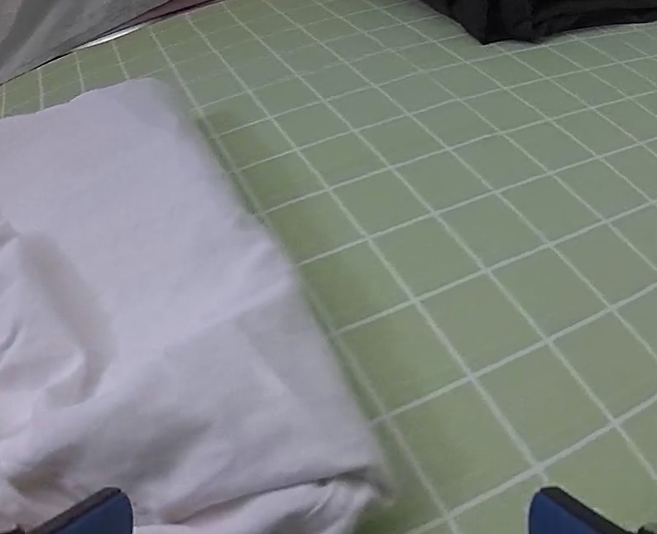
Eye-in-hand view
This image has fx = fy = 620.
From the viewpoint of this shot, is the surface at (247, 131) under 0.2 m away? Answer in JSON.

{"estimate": false}

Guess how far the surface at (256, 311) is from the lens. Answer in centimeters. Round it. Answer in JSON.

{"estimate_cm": 22}

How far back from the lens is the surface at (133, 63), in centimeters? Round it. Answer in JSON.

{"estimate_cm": 50}

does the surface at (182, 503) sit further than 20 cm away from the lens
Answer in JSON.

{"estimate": false}

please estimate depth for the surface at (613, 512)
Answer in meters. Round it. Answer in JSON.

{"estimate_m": 0.19}

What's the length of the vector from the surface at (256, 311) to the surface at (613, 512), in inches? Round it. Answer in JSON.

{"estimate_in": 6}

